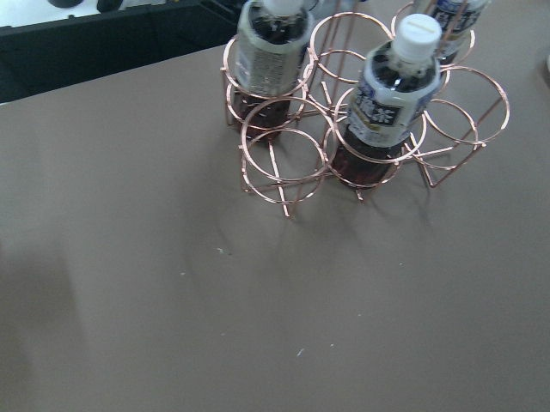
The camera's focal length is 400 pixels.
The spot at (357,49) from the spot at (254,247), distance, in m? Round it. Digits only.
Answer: 0.31
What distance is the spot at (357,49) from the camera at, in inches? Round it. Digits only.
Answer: 21
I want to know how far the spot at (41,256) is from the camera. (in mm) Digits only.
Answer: 423
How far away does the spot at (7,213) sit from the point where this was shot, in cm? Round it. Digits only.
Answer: 43
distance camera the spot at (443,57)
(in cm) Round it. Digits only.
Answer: 47
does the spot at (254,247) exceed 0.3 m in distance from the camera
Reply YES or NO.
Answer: YES.
